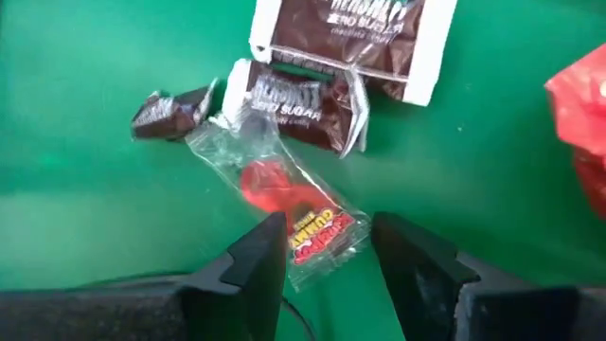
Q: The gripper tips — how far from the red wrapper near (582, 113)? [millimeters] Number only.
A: 72
